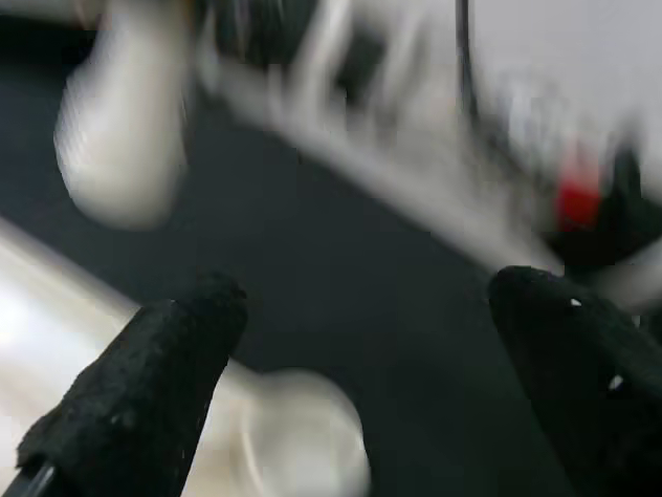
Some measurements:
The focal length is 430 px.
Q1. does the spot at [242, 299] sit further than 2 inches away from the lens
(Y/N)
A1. Y

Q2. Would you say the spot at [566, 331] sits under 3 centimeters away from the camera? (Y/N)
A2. N

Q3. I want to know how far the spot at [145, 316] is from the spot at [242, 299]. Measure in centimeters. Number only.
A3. 3.1

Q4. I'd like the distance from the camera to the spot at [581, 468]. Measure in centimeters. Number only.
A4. 6.6

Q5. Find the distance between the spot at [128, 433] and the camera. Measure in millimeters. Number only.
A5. 57

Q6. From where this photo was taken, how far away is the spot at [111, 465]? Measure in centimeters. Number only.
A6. 5.5

